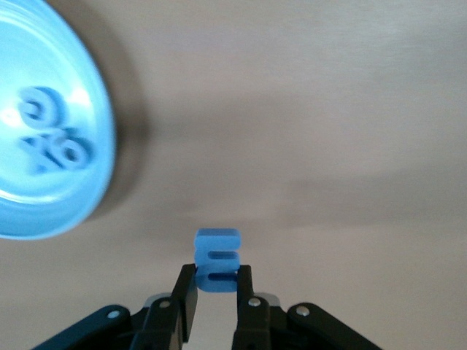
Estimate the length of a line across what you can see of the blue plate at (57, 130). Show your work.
True size ≈ 15.9 cm
Opposite edges: (57, 14), (57, 233)
Apparent size = 233 − 14 = 219 px
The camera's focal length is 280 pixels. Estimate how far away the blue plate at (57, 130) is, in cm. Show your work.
Depth = focal length × true size / apparent size = 280 × 15.9 / 219 = 20.3 cm
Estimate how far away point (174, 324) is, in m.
0.102
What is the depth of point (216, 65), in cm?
19.7
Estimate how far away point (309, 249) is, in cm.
23.6
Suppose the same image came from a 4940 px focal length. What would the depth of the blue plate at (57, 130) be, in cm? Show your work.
Depth = focal length × true size / apparent size = 4940 × 15.9 / 219 = 358.7 cm
